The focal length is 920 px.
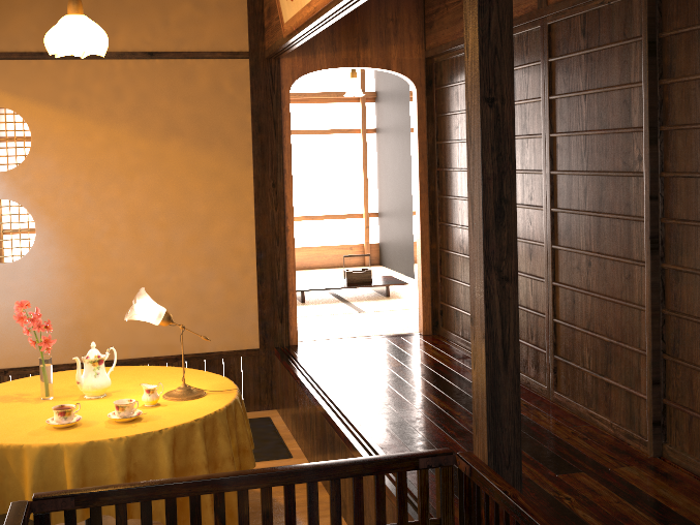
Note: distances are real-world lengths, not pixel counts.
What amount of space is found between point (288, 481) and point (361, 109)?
8.56 meters

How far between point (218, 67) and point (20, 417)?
301 centimetres

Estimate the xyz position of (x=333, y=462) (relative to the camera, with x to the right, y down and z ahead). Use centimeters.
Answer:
(-4, 53, 250)

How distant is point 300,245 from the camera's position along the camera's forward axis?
14967mm

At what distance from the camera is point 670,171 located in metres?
3.78

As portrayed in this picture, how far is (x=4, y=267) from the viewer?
19.5ft

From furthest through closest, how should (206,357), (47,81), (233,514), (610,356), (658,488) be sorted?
(206,357) → (47,81) → (610,356) → (233,514) → (658,488)

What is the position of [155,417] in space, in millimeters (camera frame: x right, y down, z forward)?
(-812, 644, 3876)

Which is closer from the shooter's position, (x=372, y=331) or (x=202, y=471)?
(x=202, y=471)

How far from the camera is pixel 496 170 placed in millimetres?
2550

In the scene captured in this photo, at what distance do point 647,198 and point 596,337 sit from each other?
817mm

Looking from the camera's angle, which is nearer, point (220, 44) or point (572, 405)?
point (572, 405)

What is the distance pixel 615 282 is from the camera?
13.7 ft

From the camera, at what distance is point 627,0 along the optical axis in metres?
3.92

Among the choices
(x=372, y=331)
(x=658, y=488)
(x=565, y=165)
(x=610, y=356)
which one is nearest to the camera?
(x=658, y=488)

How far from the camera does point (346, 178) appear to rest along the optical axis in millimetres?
15123

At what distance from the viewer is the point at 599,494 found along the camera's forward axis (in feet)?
11.7

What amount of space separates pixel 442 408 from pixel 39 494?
2.77 metres

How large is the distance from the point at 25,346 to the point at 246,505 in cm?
405

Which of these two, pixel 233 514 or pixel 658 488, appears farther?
pixel 233 514

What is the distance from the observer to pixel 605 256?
4.23 m

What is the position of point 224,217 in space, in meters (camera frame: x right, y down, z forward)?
(-0.86, -0.31, 6.27)

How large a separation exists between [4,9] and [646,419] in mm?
4542
